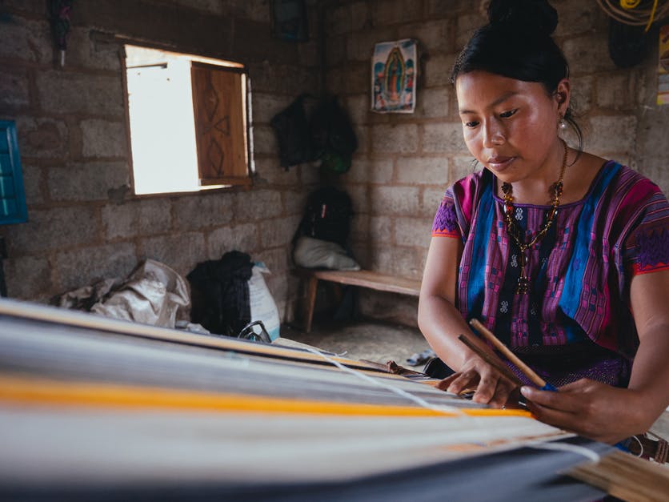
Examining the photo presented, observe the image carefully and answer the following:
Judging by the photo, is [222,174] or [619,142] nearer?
[619,142]

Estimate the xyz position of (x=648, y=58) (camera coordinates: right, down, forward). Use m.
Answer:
(1.87, -1.15, 2.76)

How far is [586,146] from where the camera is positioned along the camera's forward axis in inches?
123

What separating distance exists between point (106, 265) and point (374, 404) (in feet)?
9.63

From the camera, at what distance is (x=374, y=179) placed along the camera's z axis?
13.9ft

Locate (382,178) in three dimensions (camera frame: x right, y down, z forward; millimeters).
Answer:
(417, -626, 4179)

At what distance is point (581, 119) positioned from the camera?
10.2ft

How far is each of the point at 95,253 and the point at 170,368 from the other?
2.94m

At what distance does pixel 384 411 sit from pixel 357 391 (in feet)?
0.28

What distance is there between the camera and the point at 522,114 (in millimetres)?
1107

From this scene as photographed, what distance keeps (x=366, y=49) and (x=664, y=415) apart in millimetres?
3375

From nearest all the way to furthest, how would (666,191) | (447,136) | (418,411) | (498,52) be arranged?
(418,411)
(498,52)
(666,191)
(447,136)

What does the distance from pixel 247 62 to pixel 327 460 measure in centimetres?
384

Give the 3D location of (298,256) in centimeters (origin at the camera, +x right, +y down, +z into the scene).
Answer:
(-31, 5, 430)

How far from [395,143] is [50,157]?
7.94ft

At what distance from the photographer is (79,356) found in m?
0.36

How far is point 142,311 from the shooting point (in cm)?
291

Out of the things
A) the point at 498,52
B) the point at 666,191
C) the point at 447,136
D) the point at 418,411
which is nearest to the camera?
the point at 418,411

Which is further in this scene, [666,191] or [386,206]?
[386,206]

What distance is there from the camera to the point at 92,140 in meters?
2.99

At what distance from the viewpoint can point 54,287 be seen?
2.91 m

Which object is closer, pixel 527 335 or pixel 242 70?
pixel 527 335

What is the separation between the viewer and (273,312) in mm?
3658
